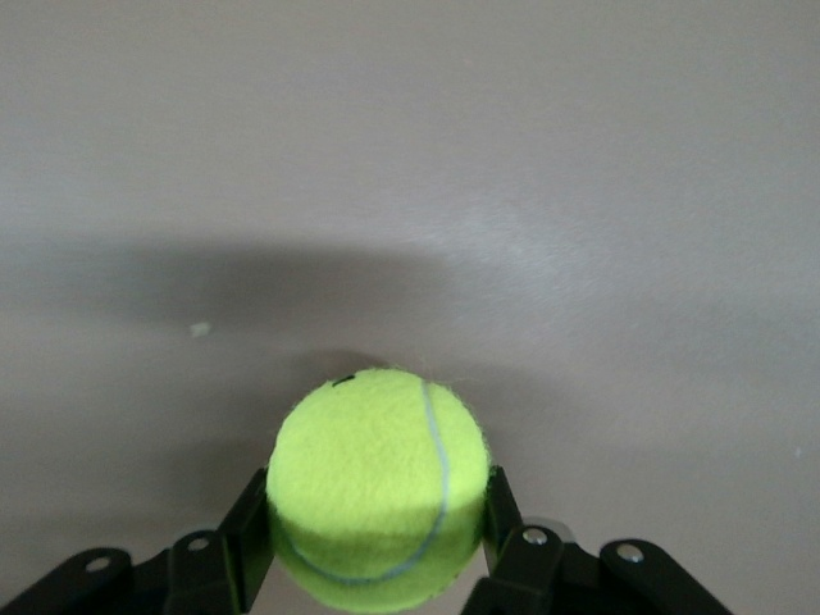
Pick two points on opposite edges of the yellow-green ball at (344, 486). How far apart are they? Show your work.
Actual size ≈ 5.8 cm
Edges: (268, 476), (483, 505)
Size in pixels = sqrt((483 - 268)^2 + (505 - 476)^2) = 217 px
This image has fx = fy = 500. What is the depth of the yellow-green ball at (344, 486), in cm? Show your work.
Distance = focal length * actual size / size in pixels = 500 * 5.8 / 217 = 13.4 cm
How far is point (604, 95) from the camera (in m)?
0.19
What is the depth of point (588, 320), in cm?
19.5
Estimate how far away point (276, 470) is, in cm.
13.2
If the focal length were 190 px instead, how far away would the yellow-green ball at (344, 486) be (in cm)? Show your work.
Distance = focal length * actual size / size in pixels = 190 * 5.8 / 217 = 5.1 cm
